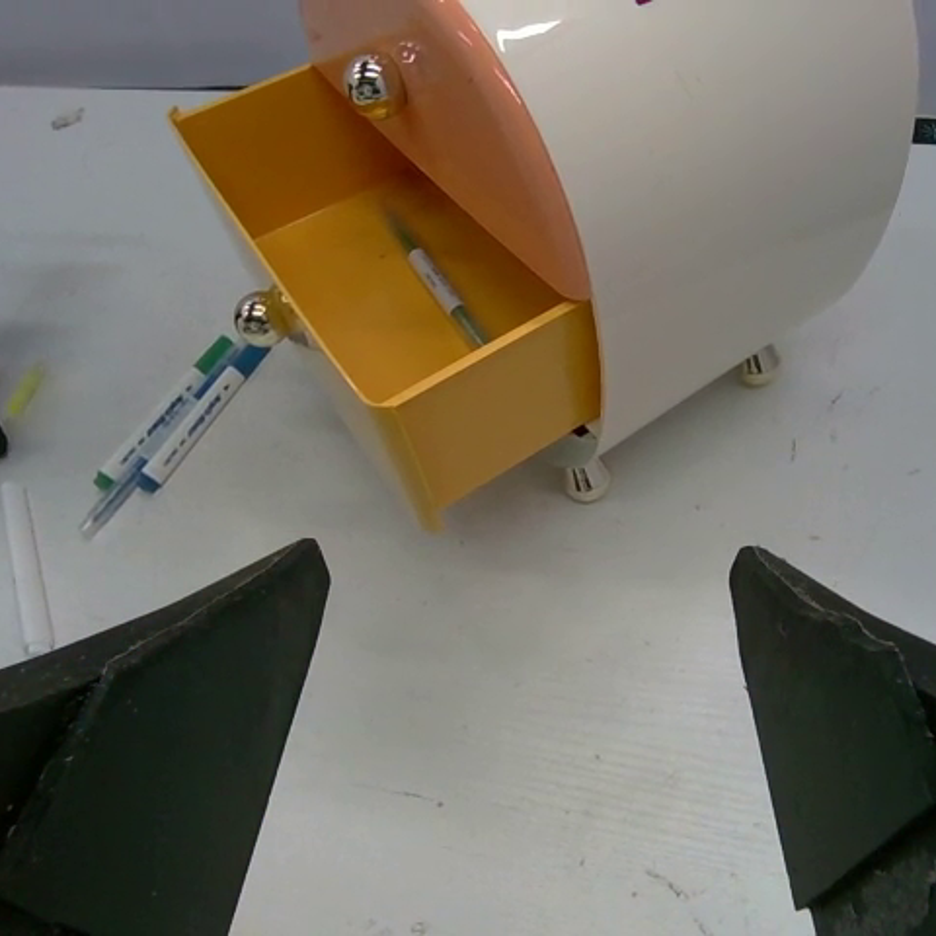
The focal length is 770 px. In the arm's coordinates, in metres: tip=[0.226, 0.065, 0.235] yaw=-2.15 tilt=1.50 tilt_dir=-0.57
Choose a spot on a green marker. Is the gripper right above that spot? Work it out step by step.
Green marker: at (160, 420)
Spot straight below the gripper: (595, 812)
Offset right in the picture ≈ -0.263 m
Offset up in the picture ≈ 0.223 m
Picture right, in the arm's axes = (cos(yaw), sin(yaw)) = (cos(-2.15), sin(-2.15)) = (-0.547, -0.837)
Picture up, in the arm's axes = (-sin(yaw), cos(yaw)) = (0.837, -0.547)
Move = offset right × picture right + offset up × picture up = -0.263 × (-0.547, -0.837) + 0.223 × (0.837, -0.547) = (0.331, 0.098) m
Goal = tip + move = (0.226, 0.065) + (0.331, 0.098) = (0.557, 0.163) m
Length of the move = √(0.331² + 0.098²) = 0.345 m
Lined up (within 0.02 m)? 0.345 ≥ 0.02, so no
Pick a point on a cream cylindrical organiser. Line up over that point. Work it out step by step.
Cream cylindrical organiser: at (642, 186)
Spot straight below the gripper: (595, 812)
Offset right in the picture ≈ 0.030 m
Offset up in the picture ≈ 0.148 m
Picture right, in the arm's axes = (cos(yaw), sin(yaw)) = (cos(-2.15), sin(-2.15)) = (-0.547, -0.837)
Picture up, in the arm's axes = (-sin(yaw), cos(yaw)) = (0.837, -0.547)
Move = offset right × picture right + offset up × picture up = 0.030 × (-0.547, -0.837) + 0.148 × (0.837, -0.547) = (0.107, -0.106) m
Goal = tip + move = (0.226, 0.065) + (0.107, -0.106) = (0.333, -0.041) m
Length of the move = √(0.107² + (-0.106)²) = 0.151 m
Lined up before the move (within 0.02 m)? 0.151 ≥ 0.02, so no
